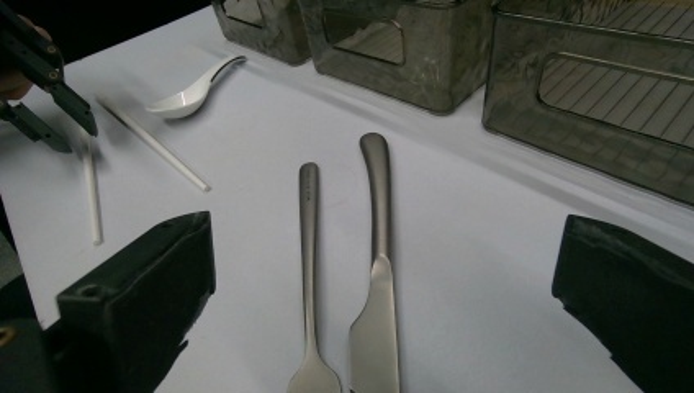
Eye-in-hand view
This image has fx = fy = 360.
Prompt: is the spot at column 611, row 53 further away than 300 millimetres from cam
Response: no

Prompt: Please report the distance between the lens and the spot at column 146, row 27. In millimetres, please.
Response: 568 millimetres from the camera.

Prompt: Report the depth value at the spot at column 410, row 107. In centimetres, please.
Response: Depth: 27.1 centimetres.

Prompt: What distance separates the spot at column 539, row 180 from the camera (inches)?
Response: Estimated at 8.0 inches.

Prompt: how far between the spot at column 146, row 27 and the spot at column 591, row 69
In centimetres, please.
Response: Looks like 61.6 centimetres.

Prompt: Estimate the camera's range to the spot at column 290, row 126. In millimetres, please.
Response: That's 284 millimetres.

